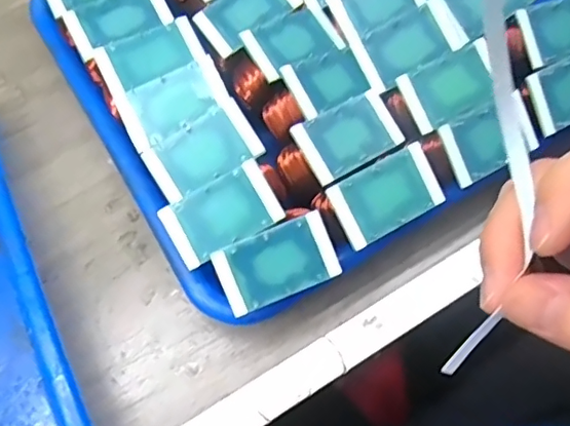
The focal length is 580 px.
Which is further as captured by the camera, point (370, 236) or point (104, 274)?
point (104, 274)

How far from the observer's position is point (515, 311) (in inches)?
6.77

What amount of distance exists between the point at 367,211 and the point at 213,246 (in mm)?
71

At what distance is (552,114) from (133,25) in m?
0.211

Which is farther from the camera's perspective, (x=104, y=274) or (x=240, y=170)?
(x=104, y=274)

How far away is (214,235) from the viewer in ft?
0.848

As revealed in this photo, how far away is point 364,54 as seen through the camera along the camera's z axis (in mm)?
285

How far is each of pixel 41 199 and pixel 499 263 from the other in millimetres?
247

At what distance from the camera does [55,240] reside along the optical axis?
313mm

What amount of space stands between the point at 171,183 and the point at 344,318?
4.35 inches

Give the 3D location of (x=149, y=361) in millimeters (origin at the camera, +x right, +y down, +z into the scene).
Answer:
(-68, 74, 290)

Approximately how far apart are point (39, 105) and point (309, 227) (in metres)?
0.195

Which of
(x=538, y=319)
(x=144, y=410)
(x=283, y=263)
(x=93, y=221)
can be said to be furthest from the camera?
(x=93, y=221)

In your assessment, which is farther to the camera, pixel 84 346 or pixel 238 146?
pixel 84 346

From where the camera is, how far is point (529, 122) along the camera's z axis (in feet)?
0.903

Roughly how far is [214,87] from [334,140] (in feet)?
0.207

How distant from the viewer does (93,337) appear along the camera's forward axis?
0.295 m

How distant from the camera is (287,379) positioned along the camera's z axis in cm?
28.5

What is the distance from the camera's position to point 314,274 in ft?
0.827

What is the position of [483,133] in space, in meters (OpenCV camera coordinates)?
(0.093, -0.037, 0.268)

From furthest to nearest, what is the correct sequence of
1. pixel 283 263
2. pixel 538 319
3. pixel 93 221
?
pixel 93 221 > pixel 283 263 > pixel 538 319

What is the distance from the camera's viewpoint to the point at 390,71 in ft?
0.927

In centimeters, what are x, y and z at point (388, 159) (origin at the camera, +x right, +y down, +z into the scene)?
(4.7, -2.4, 25.9)
